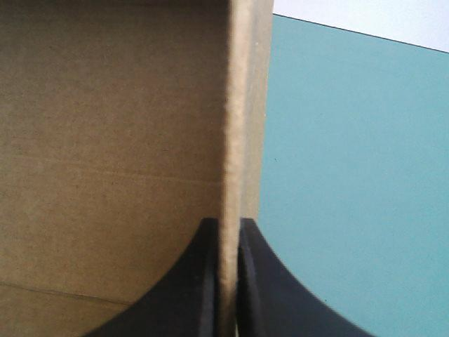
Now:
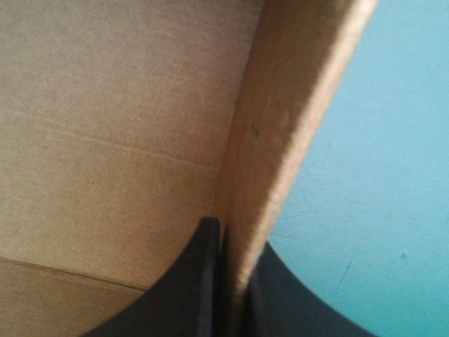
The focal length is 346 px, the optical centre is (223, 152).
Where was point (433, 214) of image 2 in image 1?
hidden
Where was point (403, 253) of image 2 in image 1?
hidden
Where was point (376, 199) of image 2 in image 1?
hidden
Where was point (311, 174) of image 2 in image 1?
hidden
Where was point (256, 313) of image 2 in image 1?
on the gripper
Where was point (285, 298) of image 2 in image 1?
on the gripper
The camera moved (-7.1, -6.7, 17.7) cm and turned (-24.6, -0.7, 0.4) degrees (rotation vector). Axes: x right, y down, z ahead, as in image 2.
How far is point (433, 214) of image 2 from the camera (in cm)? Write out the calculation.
Match in image 1: hidden, so can't triangulate
Depth by eye ≈ 22.6 cm
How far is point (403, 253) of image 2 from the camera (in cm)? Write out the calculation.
Match in image 1: hidden, so can't triangulate
Depth by eye ≈ 22.8 cm
